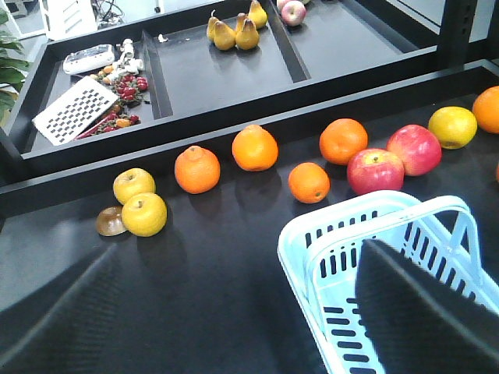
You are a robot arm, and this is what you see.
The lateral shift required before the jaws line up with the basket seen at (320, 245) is 0.077 m to the right.
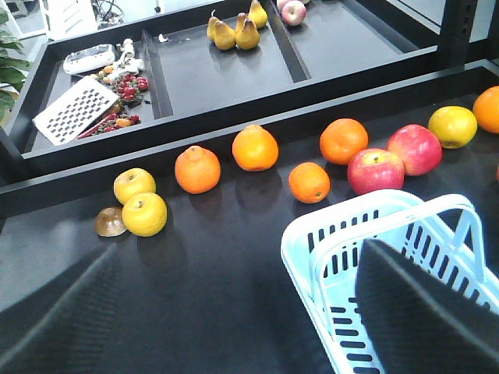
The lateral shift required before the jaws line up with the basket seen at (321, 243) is 0.080 m to the right.
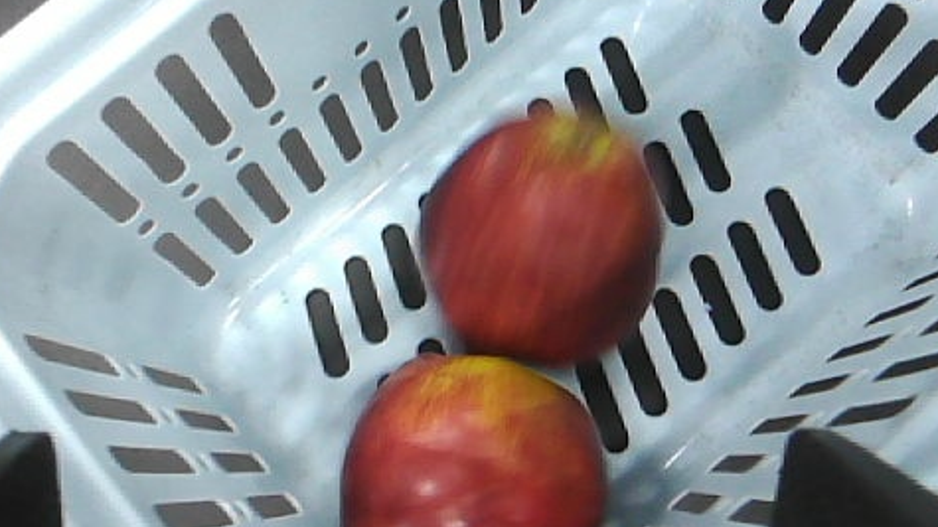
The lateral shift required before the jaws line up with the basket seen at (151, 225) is 0.076 m to the left.
